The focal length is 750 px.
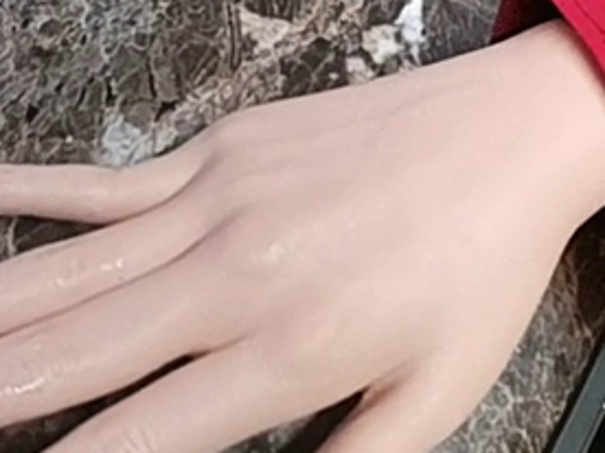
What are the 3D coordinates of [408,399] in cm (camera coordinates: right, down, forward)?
(2.2, 3.6, 15.3)

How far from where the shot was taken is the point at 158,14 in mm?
196

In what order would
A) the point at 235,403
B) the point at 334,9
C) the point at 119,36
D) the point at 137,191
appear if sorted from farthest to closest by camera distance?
the point at 334,9
the point at 119,36
the point at 137,191
the point at 235,403

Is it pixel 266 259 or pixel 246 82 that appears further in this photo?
pixel 246 82

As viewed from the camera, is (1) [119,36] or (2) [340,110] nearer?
(2) [340,110]

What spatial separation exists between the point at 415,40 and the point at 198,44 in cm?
6.4

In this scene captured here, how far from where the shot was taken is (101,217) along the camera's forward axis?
0.160 metres

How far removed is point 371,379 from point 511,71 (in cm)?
8.1

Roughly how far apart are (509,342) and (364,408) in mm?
36

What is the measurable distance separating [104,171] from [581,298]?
0.131 metres

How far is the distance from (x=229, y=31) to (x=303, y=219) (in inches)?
2.95

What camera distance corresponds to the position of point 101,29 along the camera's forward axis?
19.0 centimetres

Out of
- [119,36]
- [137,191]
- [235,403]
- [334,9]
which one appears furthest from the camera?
[334,9]

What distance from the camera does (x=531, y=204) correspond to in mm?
164

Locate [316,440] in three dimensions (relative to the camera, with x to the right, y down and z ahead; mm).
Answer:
(4, 49, 168)

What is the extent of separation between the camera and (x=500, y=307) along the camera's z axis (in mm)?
160

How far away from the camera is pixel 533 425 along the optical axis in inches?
7.19

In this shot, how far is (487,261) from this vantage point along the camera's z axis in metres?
0.158

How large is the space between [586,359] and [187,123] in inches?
4.84

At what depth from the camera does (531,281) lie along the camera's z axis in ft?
0.542

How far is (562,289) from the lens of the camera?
0.199 m

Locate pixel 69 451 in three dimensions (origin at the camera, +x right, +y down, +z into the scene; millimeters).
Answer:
(-42, 41, 127)

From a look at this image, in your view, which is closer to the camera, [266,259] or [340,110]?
[266,259]
